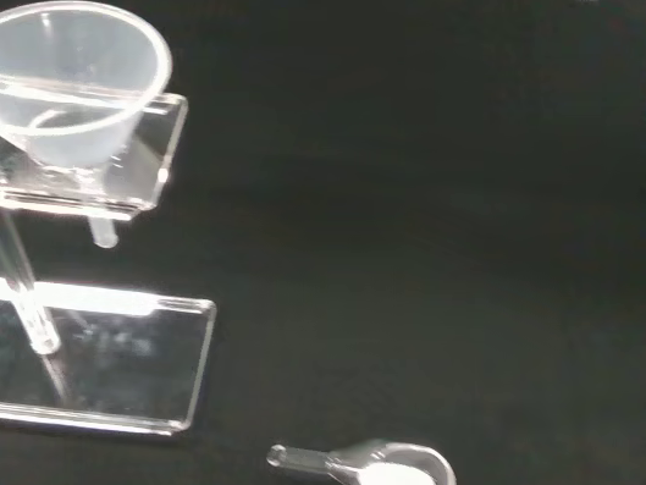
Of the spot at <220, 139> and the spot at <79, 105>, the one sitting further away is the spot at <220, 139>.
Of the spot at <513, 47> and the spot at <319, 269>, the one sitting further away is the spot at <513, 47>.
Of the spot at <224, 218> and the spot at <142, 382>, the one sitting further away is the spot at <224, 218>.
Measured from the camera, the spot at <331, 288> is 52.0 cm away.
